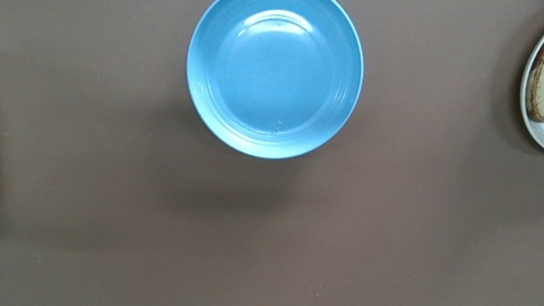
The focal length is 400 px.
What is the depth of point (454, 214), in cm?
55.6
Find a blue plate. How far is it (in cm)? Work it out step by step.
Pixel: (275, 70)
Edges: (187, 67), (362, 67)
Size in the image = 362 - 187 = 175 px
Real size: about 19.8 cm
Depth = focal length * real size / size in the image = 400 * 19.8 / 175 = 45.3 cm
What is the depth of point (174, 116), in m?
0.481
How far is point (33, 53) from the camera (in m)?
0.445
